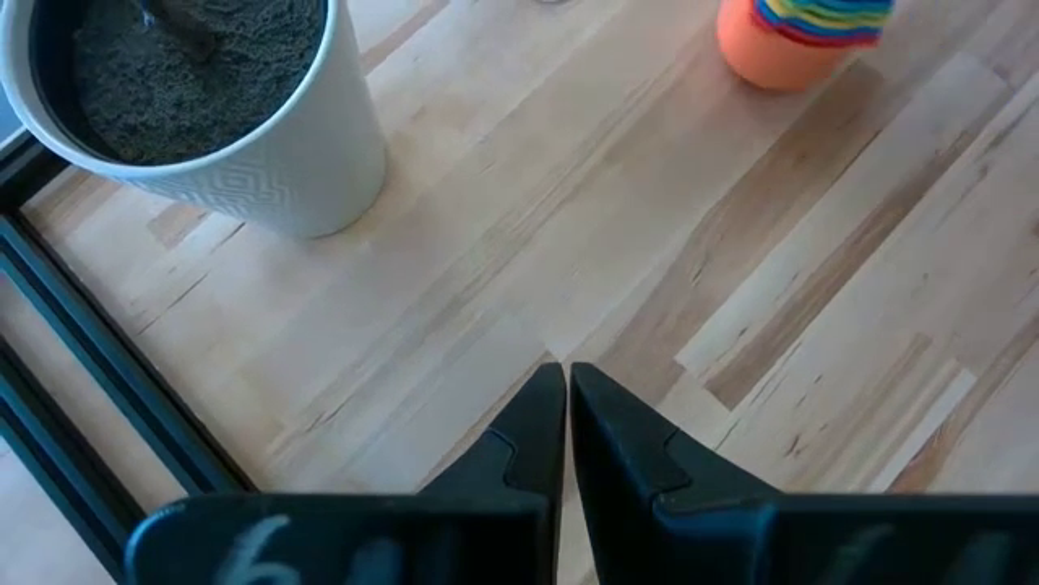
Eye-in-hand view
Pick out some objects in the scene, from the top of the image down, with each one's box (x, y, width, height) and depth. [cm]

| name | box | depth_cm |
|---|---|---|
| white plant pot | [0, 0, 385, 237] | 23.6 |
| orange cup | [718, 0, 134, 91] | 30.8 |
| black metal frame | [0, 133, 255, 449] | 28.8 |

